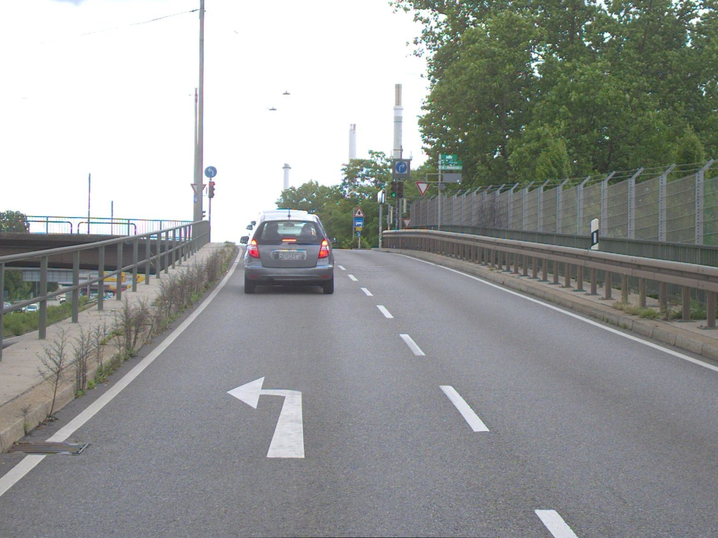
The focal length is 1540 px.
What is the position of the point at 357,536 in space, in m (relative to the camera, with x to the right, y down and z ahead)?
(-0.01, 1.35, 7.80)

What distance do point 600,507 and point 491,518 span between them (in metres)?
0.68

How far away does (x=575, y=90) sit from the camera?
187 feet

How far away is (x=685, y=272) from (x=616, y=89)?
35750 millimetres

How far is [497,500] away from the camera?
29.1 ft

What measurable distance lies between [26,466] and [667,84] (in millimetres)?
57389

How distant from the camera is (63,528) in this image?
7.93 m

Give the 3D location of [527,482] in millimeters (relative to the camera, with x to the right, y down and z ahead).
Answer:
(1034, 1301, 9415)

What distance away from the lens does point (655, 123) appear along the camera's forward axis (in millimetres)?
56581

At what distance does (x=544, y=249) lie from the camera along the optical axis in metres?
34.5

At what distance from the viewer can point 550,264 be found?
3436 cm

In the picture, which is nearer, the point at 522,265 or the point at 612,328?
the point at 612,328

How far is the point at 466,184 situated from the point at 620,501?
55001mm

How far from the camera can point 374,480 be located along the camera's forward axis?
948 centimetres

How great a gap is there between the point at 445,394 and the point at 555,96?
47.0 metres

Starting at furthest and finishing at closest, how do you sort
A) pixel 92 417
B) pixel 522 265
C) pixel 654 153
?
1. pixel 654 153
2. pixel 522 265
3. pixel 92 417

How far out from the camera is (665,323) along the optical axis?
69.4 feet

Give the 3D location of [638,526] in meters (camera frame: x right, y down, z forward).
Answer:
(1.48, 1.36, 8.17)

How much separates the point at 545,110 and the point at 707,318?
3887 centimetres

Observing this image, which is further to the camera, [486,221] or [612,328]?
[486,221]

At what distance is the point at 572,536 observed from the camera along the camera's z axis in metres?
7.86

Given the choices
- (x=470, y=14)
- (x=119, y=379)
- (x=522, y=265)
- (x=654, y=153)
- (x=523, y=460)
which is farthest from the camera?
(x=470, y=14)

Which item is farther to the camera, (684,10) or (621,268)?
(684,10)
